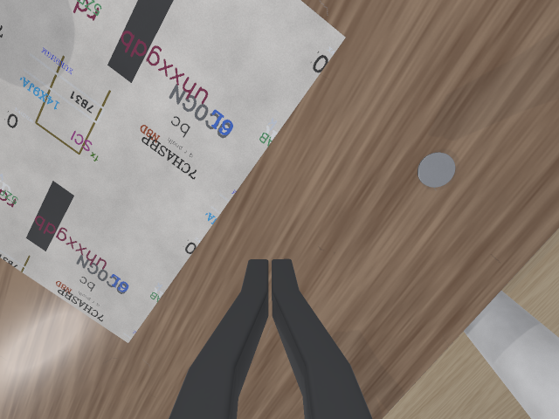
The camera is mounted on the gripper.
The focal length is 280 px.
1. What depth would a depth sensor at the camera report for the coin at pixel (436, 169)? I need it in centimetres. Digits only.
18.1
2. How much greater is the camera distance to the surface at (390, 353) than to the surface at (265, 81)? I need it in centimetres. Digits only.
4.4
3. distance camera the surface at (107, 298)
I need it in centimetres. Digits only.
23.9
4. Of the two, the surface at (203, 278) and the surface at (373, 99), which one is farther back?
surface at (203, 278)
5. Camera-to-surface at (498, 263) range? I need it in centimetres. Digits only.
19.5
